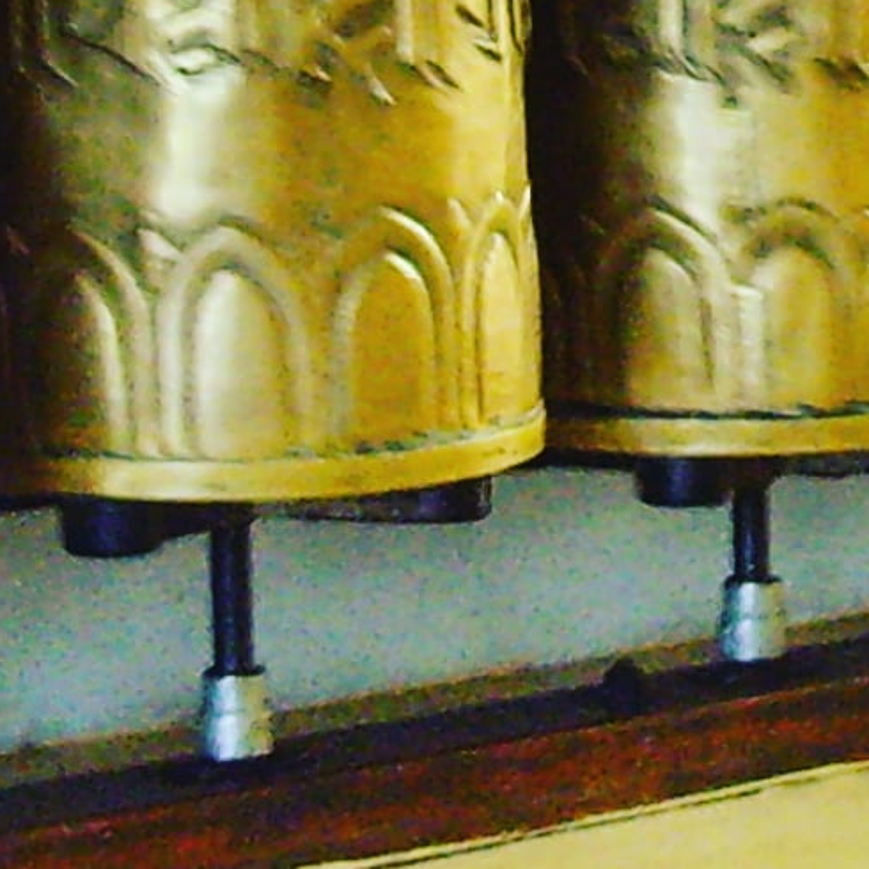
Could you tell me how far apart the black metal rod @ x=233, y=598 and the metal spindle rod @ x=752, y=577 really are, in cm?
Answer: 17.0 cm
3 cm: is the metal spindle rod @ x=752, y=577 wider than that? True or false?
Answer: false
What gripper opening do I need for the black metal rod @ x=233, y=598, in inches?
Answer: 0.4 in
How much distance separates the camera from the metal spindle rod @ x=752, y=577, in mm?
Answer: 1420 mm
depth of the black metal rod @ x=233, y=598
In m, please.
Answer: 1.334 m
